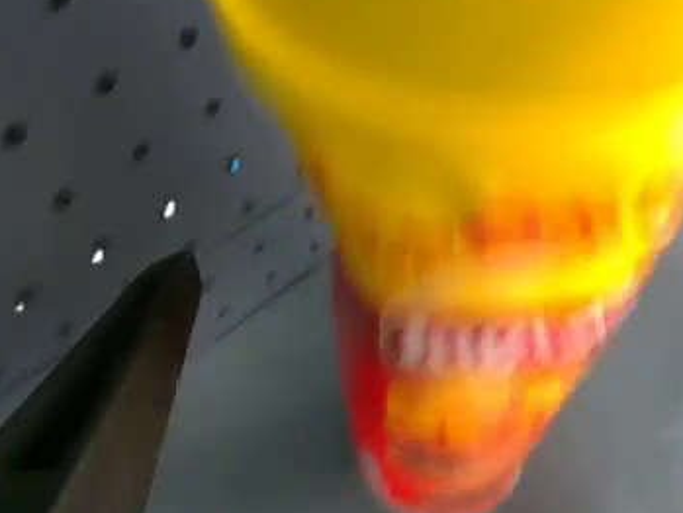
Query: Depth of the spot at (141,451) from the viewer?
a) 0.183 m
b) 0.100 m
c) 0.336 m
Result: b)
Query: Between the spot at (53,151) and the spot at (597,496), which is nearer the lens?
a) the spot at (597,496)
b) the spot at (53,151)
Result: b)
Query: Estimate depth: the spot at (263,414).
a) 0.496 m
b) 0.262 m
Result: b)
Query: Find the distance between the spot at (265,134) and the camera.
a) 0.134 m
b) 0.390 m
c) 0.666 m
d) 0.228 m
Result: d)
Query: Would the spot at (155,220) be more than 0.09 m from the camera in this shot?
a) No
b) Yes
Result: b)
Query: the depth at the spot at (104,185)?
a) 0.198 m
b) 0.324 m
Result: a)
